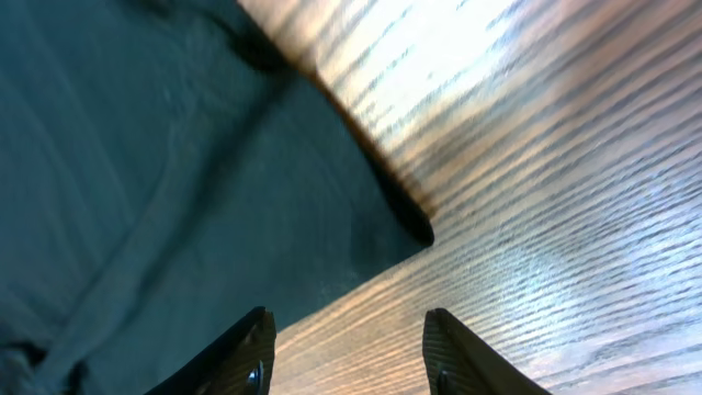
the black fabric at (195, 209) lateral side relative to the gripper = left
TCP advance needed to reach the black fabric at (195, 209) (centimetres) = 9.4
